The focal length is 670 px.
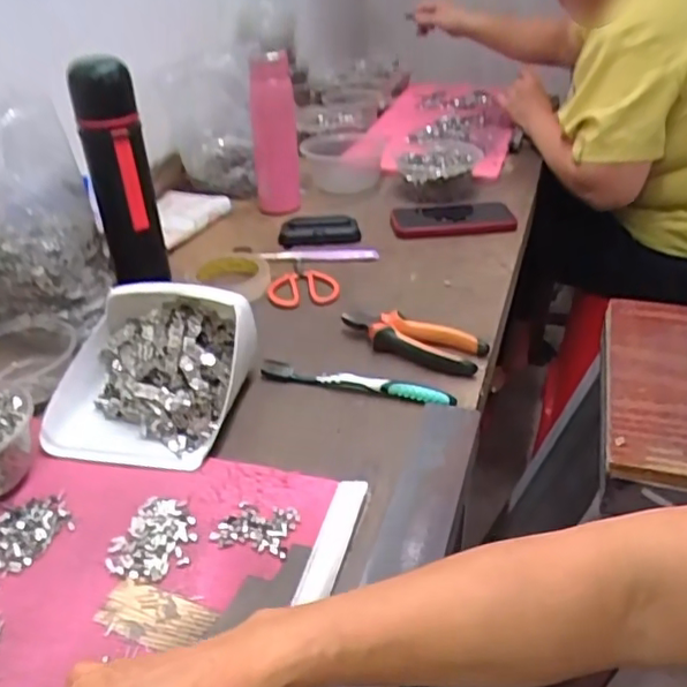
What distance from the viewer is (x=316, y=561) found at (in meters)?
0.461

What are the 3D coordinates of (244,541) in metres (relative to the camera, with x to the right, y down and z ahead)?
(-0.070, 0.139, 0.475)

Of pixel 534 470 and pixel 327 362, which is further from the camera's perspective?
pixel 534 470

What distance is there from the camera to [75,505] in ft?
1.678

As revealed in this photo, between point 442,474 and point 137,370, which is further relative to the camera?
point 137,370

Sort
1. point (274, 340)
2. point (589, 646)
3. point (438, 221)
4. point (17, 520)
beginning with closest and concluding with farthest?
1. point (589, 646)
2. point (17, 520)
3. point (274, 340)
4. point (438, 221)

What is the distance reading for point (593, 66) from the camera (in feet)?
3.449

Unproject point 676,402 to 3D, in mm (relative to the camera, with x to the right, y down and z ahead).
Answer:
(325, 58, 657)

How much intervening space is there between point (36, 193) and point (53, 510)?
0.329 meters

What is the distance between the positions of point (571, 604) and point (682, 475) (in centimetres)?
29.4

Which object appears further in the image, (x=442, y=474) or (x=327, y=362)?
(x=327, y=362)

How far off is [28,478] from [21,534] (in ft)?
0.196

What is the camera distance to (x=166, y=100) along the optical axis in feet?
3.398

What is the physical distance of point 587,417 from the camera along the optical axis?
0.906 meters

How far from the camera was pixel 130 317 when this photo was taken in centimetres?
65.6

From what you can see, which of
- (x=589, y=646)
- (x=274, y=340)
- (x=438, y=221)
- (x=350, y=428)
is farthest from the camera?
(x=438, y=221)

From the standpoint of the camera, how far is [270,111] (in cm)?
90.6

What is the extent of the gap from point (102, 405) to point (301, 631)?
345 millimetres

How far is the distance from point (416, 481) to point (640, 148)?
2.536 feet

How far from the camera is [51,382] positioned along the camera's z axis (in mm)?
641

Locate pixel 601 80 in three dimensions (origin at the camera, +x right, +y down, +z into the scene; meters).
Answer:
(0.401, -0.410, 1.049)

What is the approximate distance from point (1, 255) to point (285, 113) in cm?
41.5

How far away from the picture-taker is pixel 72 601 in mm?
443
